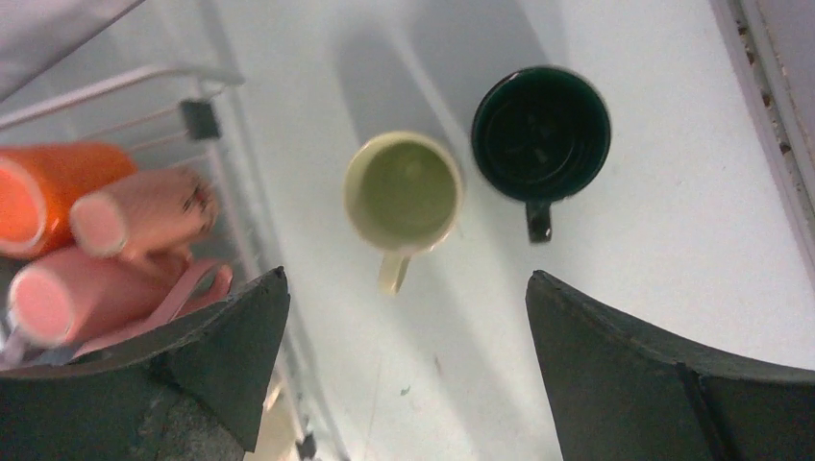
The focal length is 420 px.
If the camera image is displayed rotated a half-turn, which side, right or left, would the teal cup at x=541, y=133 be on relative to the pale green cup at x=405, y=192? Left
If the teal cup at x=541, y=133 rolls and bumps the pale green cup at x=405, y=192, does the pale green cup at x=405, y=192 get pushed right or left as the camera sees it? Left
